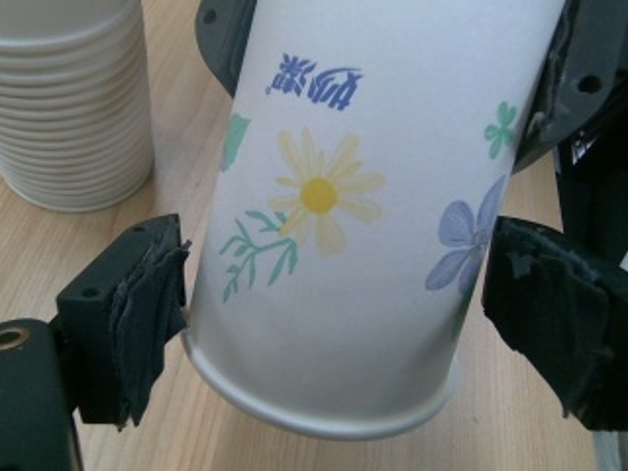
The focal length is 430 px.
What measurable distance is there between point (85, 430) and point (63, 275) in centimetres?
6.6

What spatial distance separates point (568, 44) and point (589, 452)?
215mm

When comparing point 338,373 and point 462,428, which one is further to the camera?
point 462,428

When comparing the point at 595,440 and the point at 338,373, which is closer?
the point at 338,373

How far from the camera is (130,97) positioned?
160 millimetres

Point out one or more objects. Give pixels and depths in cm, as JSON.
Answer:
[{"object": "flowered paper cup", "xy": [346, 197], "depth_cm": 7.0}]

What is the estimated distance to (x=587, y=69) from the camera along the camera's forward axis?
2.74 inches

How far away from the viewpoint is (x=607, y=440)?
0.23m

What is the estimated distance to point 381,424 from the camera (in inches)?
3.28

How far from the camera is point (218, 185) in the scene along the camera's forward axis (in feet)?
0.28

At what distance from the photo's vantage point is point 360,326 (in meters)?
0.08

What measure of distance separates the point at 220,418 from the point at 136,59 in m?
0.14

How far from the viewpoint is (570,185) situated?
0.34 metres

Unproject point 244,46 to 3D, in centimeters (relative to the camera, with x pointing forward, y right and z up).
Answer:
(8.4, -1.4, 3.8)

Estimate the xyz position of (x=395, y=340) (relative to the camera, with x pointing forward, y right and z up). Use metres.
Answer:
(0.078, 0.015, -0.019)

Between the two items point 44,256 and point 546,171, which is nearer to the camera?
point 44,256

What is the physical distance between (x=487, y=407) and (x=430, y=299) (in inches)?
6.28

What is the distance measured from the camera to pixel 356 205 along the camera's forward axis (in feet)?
0.23
